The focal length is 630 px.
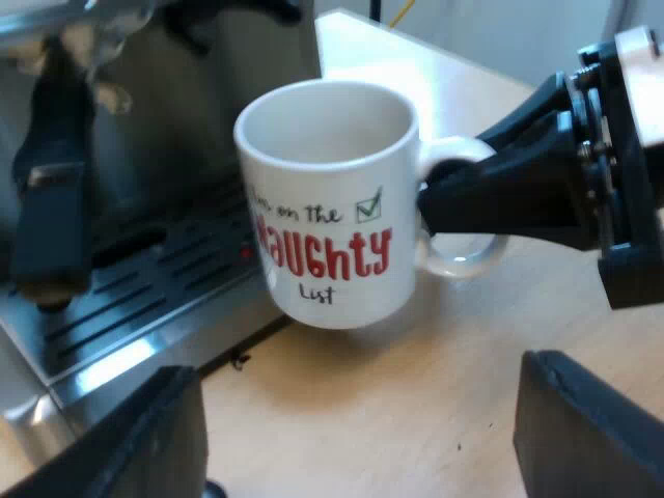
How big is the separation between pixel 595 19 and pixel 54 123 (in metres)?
1.230

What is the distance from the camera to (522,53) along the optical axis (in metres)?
1.380

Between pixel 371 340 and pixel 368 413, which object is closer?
pixel 368 413

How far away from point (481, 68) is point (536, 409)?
69.3 centimetres

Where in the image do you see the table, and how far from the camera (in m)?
(467, 342), 0.425 m

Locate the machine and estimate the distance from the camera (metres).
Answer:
(208,103), 0.439 metres

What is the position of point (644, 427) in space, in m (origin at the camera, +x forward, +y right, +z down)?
(0.086, 0.041, 0.022)

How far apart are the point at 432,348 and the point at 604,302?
13.8 cm

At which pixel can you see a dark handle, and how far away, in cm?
[47,209], 20.7 cm

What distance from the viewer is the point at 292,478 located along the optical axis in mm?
347

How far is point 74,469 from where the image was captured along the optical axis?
8.2cm

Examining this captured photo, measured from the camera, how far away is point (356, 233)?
274mm

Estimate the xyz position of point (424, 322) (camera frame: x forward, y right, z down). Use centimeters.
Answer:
(43.8, 5.9, 4.0)

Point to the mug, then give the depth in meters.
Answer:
(327, 209), 0.262 meters

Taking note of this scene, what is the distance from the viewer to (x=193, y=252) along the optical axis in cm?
40.0

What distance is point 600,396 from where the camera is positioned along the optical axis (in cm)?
9.5

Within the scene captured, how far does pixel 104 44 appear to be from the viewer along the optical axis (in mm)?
279

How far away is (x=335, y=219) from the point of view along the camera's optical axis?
10.50 inches

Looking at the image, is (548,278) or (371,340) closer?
(371,340)

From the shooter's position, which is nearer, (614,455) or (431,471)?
(614,455)

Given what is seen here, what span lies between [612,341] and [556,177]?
0.228 m

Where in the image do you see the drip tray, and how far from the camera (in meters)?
(136, 301), 0.366 meters
